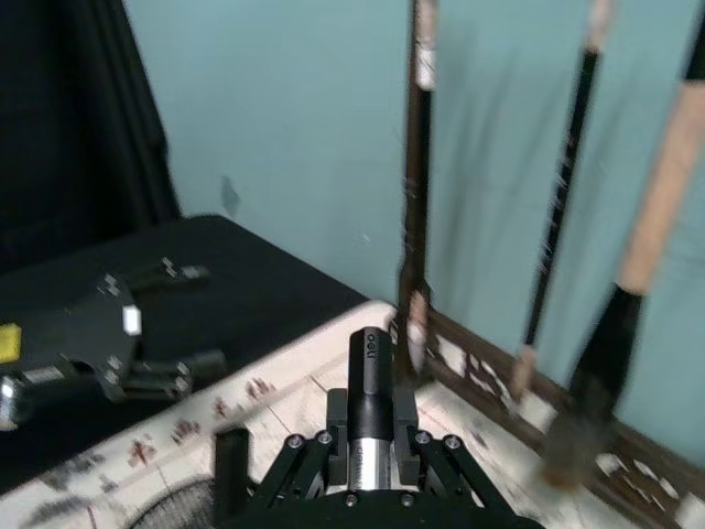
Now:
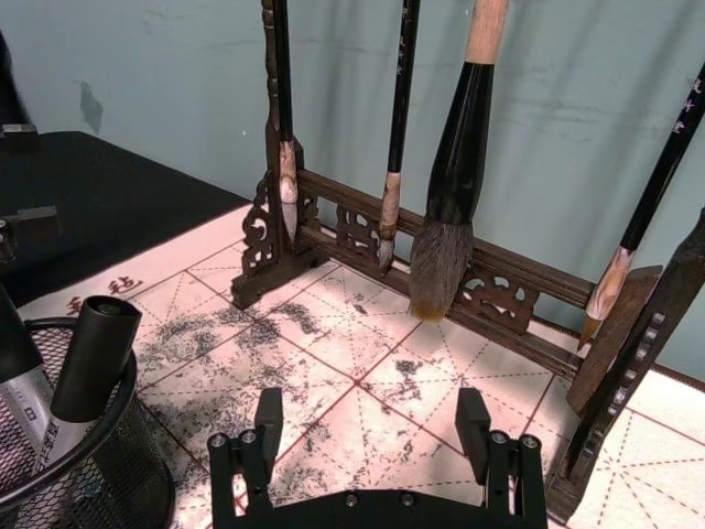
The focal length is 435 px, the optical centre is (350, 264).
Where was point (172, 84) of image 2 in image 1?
[303, 188]
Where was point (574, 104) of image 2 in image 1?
out of view
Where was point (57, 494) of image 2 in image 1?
out of view
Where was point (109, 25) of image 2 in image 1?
[253, 136]
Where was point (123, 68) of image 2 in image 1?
[262, 171]
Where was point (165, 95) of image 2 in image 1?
[296, 196]
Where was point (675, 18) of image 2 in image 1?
out of view
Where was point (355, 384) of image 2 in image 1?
hidden
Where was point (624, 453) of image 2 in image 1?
out of view
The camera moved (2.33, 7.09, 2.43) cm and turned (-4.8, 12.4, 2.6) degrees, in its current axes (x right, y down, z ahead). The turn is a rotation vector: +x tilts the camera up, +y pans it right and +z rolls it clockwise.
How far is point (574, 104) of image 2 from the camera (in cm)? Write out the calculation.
In image 1: out of view, so can't triangulate
Depth by eye ≈ 27.7 cm
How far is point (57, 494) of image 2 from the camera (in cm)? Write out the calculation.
In image 1: out of view, so can't triangulate
Depth by eye ≈ 14.4 cm
